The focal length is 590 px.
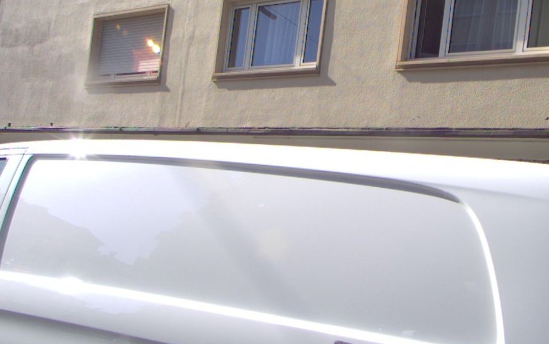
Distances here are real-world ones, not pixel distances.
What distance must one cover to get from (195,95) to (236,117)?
1.15 meters

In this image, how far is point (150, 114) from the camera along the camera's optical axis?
39.1 feet

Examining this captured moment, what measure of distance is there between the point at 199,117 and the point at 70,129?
384 cm

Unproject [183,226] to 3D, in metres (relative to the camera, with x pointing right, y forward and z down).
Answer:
(-0.35, 2.33, 0.21)

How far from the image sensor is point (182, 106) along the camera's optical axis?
11.4 m

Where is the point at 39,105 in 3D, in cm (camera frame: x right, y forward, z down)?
(-525, 1429, -136)

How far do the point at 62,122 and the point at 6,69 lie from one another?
280 centimetres

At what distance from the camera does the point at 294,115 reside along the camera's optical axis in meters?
9.77

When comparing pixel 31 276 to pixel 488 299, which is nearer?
pixel 488 299

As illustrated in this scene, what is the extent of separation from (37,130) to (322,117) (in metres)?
5.84

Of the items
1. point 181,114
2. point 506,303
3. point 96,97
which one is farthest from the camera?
point 96,97

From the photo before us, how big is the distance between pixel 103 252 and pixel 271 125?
7.62 metres

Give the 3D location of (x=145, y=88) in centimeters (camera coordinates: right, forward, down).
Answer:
(-247, 1214, -152)

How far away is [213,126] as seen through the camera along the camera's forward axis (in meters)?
10.8

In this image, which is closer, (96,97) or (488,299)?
(488,299)

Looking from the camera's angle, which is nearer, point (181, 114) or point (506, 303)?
point (506, 303)

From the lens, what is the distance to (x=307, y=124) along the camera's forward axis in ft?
31.3

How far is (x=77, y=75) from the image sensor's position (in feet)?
44.6

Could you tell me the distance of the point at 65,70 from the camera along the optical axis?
13.9m

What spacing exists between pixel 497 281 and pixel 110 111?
11945 mm

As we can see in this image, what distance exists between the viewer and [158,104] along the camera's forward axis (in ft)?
38.8

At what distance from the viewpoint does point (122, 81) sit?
12528 millimetres

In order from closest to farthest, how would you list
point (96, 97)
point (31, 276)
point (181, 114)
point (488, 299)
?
point (488, 299) → point (31, 276) → point (181, 114) → point (96, 97)
